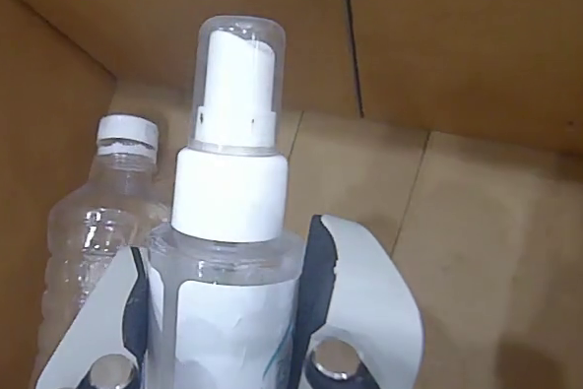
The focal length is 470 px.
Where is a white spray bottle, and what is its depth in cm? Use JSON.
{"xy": [226, 264], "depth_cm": 10.3}
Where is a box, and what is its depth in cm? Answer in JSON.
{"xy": [576, 11], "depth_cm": 11.0}
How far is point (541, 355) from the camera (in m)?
0.21
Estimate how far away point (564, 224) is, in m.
0.21
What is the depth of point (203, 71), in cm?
10.2
